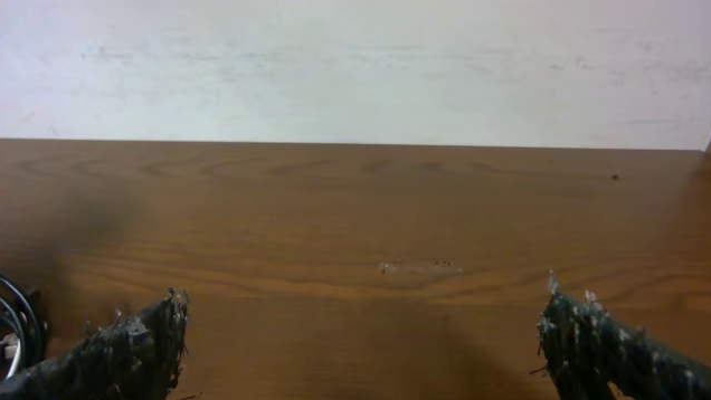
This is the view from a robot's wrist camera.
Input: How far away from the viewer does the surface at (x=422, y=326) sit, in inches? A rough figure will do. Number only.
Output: 12
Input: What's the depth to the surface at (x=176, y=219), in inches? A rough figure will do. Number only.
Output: 17
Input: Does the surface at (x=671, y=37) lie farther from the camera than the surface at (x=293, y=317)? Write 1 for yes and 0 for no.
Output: 1
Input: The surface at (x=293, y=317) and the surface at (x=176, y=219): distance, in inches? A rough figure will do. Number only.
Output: 8
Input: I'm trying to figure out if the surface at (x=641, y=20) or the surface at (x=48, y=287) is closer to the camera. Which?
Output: surface at (x=48, y=287)
